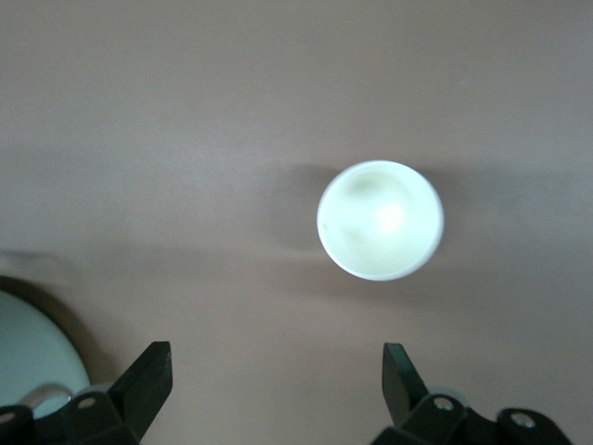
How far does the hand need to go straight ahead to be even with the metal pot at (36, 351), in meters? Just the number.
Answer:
0.132
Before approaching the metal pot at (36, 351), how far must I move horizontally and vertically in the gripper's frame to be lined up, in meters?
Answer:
0.212 left, then 0.056 down
